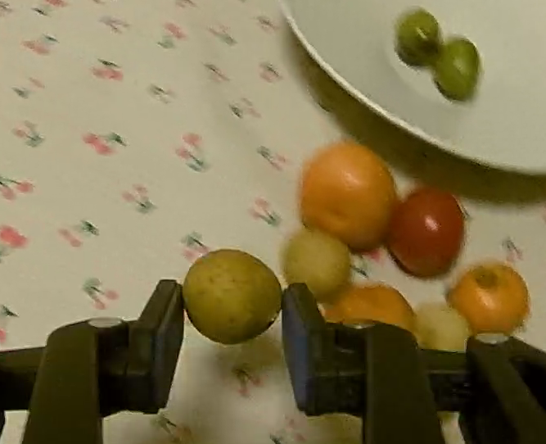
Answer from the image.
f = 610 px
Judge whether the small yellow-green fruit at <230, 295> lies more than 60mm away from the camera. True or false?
true

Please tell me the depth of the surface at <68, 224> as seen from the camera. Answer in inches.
approx. 9.5in

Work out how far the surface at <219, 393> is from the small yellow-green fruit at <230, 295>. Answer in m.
approx. 0.083m

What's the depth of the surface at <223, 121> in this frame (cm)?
approx. 28.5cm

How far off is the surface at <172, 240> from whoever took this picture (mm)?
approx. 248mm

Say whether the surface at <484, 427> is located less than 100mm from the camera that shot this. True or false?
true

